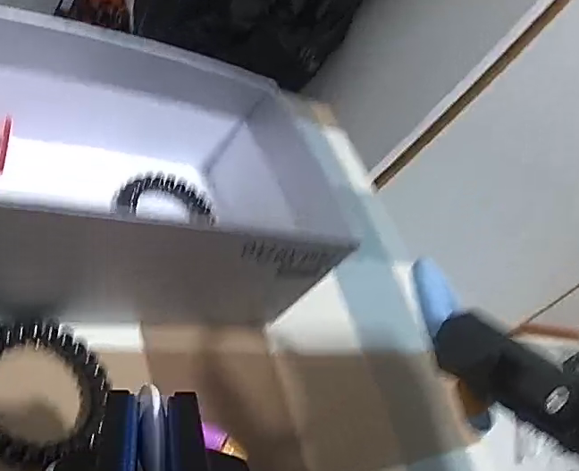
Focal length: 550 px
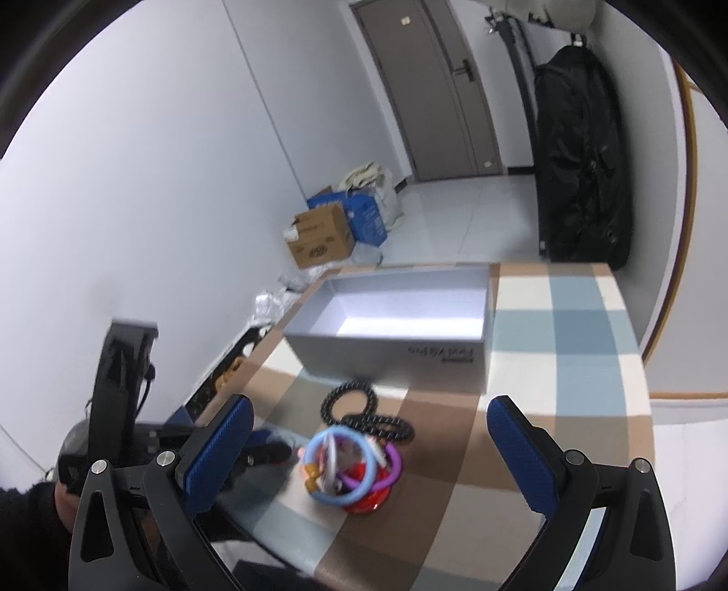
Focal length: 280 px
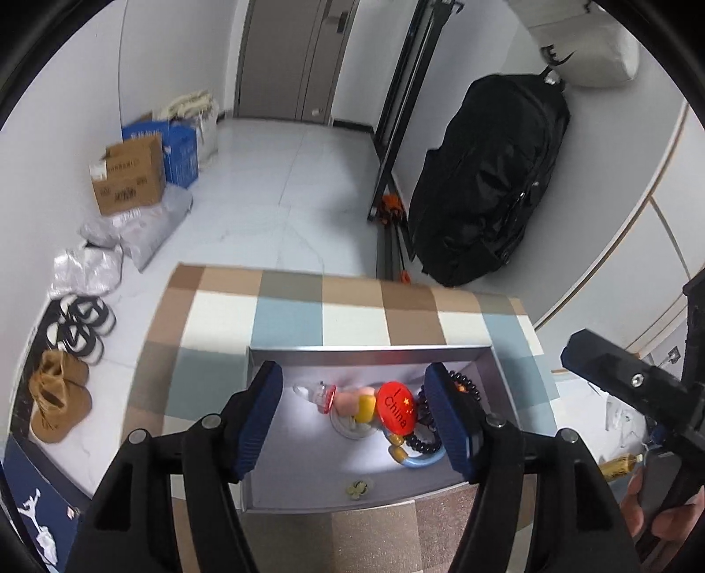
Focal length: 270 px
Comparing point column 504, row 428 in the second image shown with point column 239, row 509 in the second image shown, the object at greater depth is point column 239, row 509 in the second image shown.
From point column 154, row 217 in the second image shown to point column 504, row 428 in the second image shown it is 110.7 cm.
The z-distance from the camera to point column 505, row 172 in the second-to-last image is 203.4 cm.
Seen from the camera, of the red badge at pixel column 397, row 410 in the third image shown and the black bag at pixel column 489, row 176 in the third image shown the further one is the black bag.
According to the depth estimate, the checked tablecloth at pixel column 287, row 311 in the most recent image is 25.0 cm from the camera.
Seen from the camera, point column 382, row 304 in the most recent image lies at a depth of 28.2 cm.
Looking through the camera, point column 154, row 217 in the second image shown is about 72.4 cm away.
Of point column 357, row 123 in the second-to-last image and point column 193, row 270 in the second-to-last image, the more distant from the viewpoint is point column 357, row 123 in the second-to-last image.
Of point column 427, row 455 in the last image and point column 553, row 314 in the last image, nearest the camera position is point column 427, row 455 in the last image.
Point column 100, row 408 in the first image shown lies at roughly 16.2 cm from the camera.
